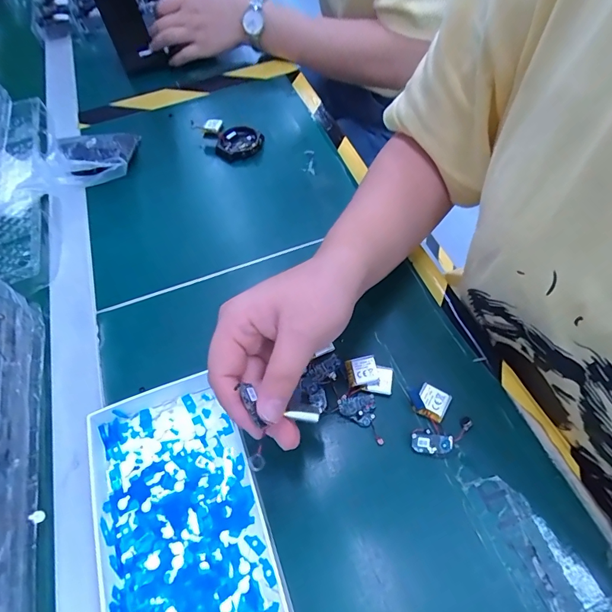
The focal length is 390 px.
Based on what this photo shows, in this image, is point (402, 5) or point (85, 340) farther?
point (402, 5)

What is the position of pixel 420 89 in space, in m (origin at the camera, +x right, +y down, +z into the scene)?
(0.089, -0.169, 0.308)

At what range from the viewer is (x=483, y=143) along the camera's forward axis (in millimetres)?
283

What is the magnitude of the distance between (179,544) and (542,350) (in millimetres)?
267

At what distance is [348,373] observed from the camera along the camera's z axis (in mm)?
302

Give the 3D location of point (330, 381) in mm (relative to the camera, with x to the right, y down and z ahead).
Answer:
(19, 57, 300)

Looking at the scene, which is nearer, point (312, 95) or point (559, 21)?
point (559, 21)

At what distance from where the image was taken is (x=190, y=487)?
0.884 feet

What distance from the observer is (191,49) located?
535 millimetres

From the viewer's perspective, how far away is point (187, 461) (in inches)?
10.95

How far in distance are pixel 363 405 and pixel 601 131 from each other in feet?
0.696

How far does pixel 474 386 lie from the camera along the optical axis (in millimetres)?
296

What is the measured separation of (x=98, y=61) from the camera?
58.4cm

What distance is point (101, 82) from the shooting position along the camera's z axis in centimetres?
53.5

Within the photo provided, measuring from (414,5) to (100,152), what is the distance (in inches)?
15.84

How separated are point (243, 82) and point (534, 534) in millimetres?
565

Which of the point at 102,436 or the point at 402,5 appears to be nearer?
the point at 102,436

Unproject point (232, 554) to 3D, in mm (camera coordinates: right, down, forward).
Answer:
(-46, 157, 250)

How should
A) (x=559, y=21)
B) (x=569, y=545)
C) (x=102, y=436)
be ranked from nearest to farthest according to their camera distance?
(x=559, y=21) < (x=569, y=545) < (x=102, y=436)

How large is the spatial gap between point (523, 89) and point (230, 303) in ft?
0.692

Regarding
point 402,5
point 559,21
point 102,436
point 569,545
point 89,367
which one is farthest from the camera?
point 402,5

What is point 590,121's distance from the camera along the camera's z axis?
0.192 meters
